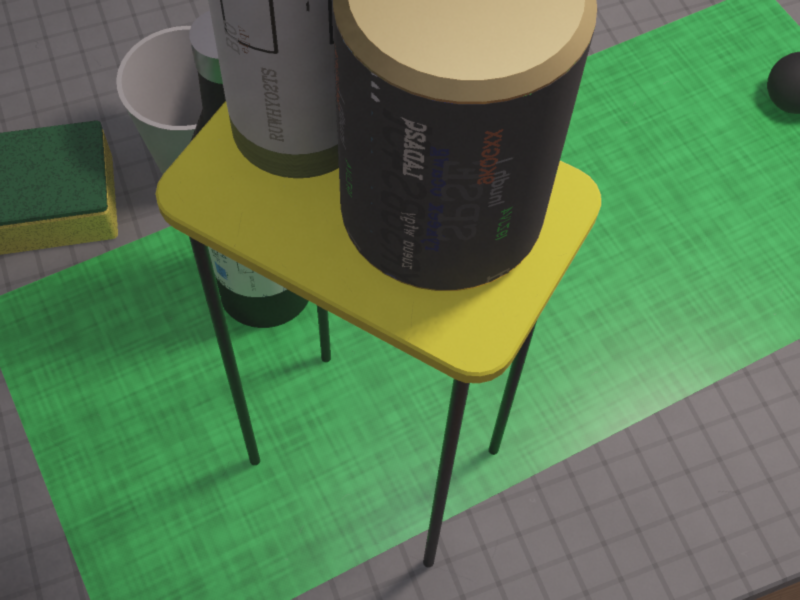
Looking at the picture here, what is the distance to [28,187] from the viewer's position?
0.674m

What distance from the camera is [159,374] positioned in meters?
0.657

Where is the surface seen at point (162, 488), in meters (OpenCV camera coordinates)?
(-0.137, 0.108, 0.623)

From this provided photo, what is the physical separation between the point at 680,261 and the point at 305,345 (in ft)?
0.820

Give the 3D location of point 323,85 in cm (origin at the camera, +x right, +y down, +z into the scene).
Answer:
(-2.5, -7.1, 35.8)

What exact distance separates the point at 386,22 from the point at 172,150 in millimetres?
395

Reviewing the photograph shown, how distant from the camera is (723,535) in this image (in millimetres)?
618

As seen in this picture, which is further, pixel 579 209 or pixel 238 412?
pixel 238 412

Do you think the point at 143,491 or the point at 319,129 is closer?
the point at 319,129

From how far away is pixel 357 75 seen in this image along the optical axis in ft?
0.976

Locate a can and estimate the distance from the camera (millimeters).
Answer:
(453, 129), 295 millimeters

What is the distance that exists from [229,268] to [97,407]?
12.1cm

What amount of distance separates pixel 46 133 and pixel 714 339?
0.445 metres

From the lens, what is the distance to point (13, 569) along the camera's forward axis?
598 mm

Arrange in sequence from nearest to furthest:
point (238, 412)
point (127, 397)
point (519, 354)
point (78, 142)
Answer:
1. point (519, 354)
2. point (238, 412)
3. point (127, 397)
4. point (78, 142)

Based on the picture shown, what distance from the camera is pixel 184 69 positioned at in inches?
27.56

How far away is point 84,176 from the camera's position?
0.679 meters

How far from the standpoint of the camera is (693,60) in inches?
31.06
